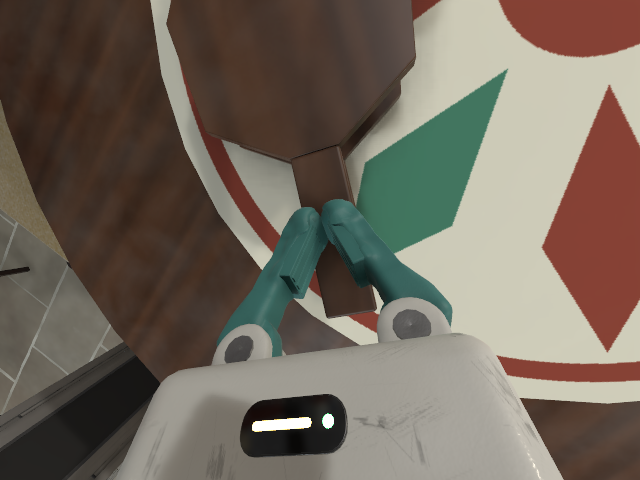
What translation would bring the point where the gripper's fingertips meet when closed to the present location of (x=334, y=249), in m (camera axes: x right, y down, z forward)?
(0.005, 0.015, 0.005)

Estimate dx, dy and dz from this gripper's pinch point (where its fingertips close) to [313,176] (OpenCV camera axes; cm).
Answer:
(-0.6, -2.4, 0.6)

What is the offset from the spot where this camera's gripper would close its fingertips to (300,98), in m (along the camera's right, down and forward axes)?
(-0.013, -0.066, 0.006)

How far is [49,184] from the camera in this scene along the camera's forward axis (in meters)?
0.226

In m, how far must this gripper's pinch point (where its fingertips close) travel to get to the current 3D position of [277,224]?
0.082

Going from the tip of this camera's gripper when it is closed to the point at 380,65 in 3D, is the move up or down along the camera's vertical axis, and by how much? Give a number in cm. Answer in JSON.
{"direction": "up", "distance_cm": 7.8}

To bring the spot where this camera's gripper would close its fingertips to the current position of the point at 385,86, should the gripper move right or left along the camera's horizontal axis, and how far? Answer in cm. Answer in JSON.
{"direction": "right", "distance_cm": 3.1}

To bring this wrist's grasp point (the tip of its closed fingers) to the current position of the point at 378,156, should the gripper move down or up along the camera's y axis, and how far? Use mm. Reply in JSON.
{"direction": "up", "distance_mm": 51}

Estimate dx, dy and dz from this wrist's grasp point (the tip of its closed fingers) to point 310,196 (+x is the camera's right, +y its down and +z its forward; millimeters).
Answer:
(-7, -13, 6)

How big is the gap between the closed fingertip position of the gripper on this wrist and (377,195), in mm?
74

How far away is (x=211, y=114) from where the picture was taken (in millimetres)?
139

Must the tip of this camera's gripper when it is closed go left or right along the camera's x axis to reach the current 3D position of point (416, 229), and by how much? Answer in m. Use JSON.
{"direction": "right", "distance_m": 0.070}

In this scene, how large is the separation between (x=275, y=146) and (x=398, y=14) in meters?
0.088

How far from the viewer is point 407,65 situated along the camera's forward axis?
118mm

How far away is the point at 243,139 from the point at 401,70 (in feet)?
0.294

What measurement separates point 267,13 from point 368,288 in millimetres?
159

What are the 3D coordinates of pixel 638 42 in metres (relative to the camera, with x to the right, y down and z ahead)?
(0.189, -0.117, 0.142)

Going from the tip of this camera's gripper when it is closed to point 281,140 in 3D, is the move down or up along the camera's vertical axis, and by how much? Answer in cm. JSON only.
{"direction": "up", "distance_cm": 4.4}

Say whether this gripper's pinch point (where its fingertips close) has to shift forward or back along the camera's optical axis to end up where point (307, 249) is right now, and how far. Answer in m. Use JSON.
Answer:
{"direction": "back", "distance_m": 0.021}

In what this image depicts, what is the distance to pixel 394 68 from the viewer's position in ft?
0.391
